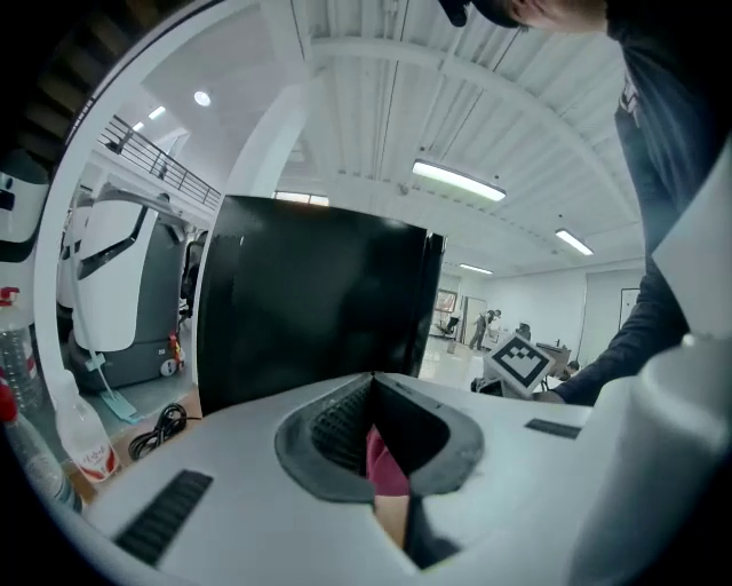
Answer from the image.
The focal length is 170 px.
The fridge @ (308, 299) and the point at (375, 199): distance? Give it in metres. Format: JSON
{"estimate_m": 3.437}

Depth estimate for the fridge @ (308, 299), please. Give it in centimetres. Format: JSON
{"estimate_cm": 24.0}

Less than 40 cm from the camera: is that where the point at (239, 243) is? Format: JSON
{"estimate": true}

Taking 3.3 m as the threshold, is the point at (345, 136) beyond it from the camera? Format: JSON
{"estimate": false}

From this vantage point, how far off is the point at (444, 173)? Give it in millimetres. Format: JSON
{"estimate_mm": 1639}

